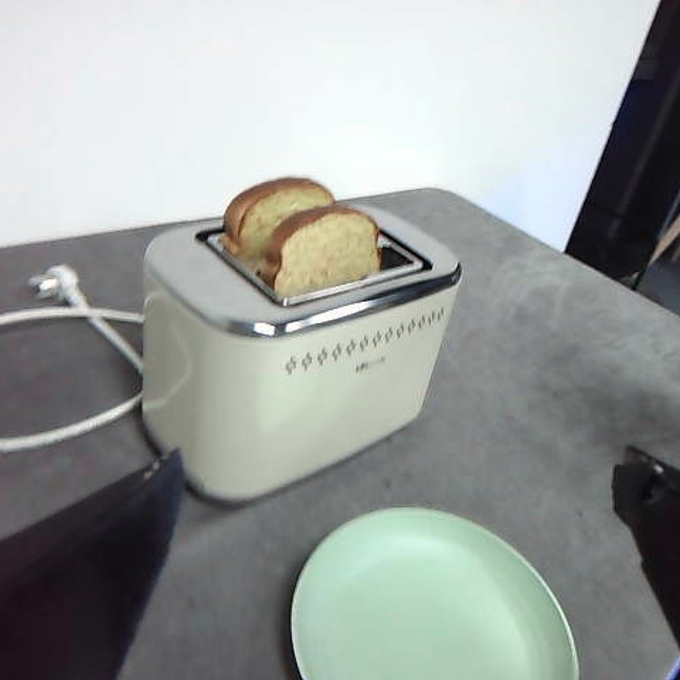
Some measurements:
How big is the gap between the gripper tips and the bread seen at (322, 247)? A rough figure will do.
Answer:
36 cm
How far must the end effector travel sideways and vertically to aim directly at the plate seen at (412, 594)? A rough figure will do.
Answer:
1 cm right and 27 cm down
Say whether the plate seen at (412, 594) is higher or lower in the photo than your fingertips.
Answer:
lower
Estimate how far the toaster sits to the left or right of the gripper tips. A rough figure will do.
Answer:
9 cm left
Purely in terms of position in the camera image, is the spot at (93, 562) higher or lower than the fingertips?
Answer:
lower
